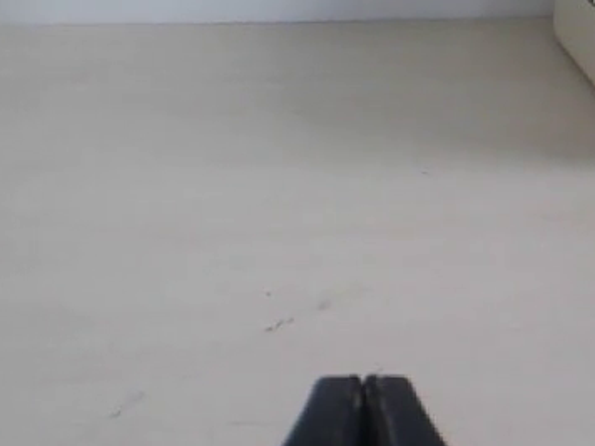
Check whether the distance from the camera to point column 32, row 146 is below 100 cm.
Options: No | Yes
-> Yes
Which is further into the scene, point column 505, row 15 or point column 427, row 288?
Options: point column 505, row 15 | point column 427, row 288
-> point column 505, row 15
Which is farther out, point column 213, row 174 or point column 527, row 87?
Options: point column 213, row 174 | point column 527, row 87
-> point column 527, row 87
